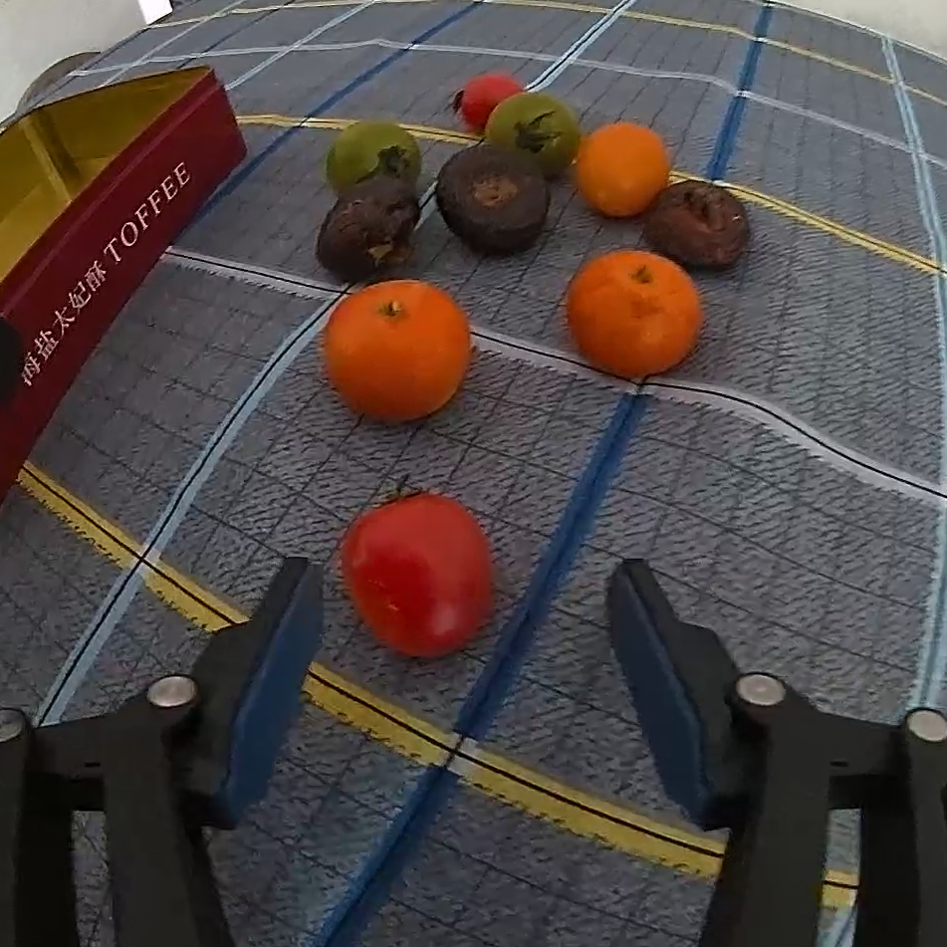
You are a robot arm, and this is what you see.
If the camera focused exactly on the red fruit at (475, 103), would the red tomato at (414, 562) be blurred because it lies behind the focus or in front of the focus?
in front of the focus
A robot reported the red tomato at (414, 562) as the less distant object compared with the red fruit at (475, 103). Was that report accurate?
yes
